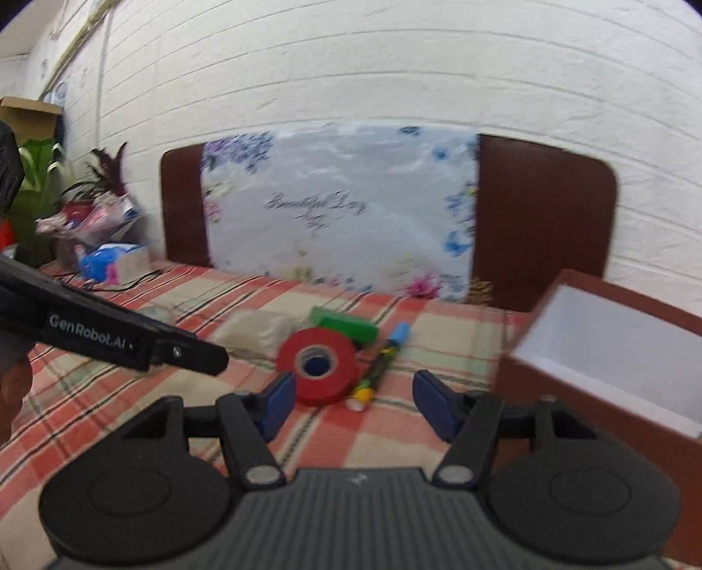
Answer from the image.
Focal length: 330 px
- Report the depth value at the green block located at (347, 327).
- 12.4 in.
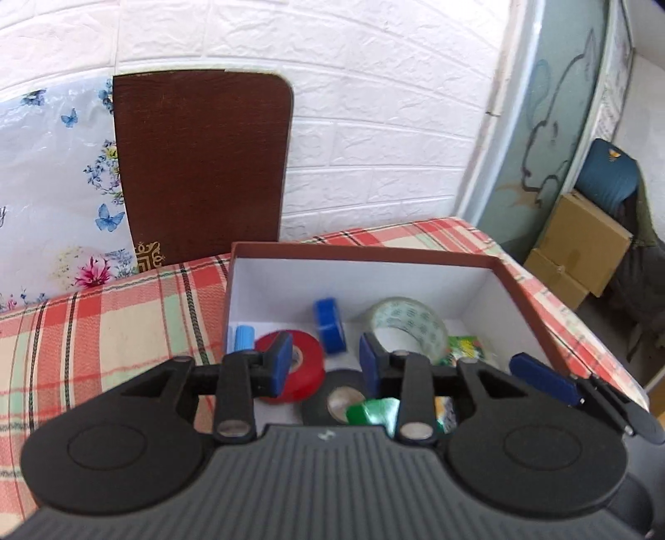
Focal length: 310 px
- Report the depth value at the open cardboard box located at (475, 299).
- 13.2 in.
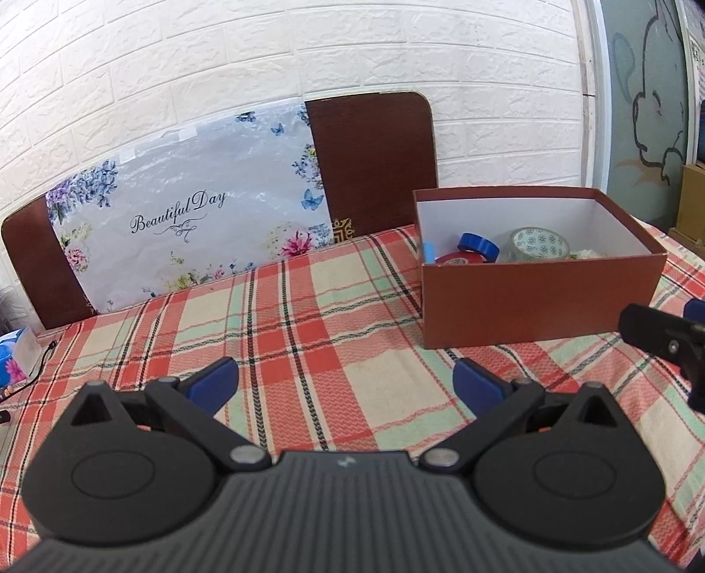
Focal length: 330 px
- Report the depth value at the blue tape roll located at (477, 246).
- 15.0 in.
